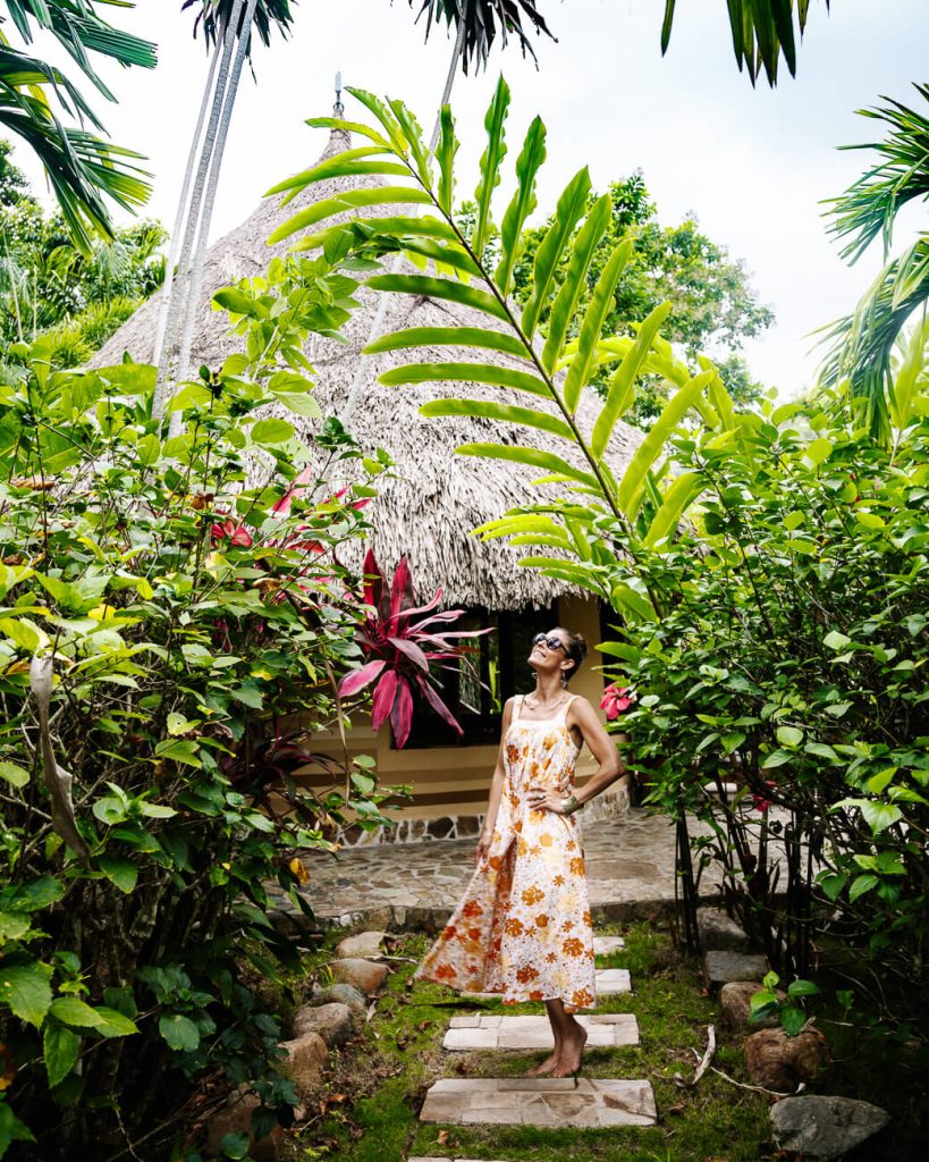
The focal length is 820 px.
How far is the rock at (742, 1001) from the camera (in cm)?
294.5
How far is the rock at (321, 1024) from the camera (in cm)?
298.8
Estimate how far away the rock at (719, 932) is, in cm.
357.0
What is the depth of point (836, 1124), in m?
2.098
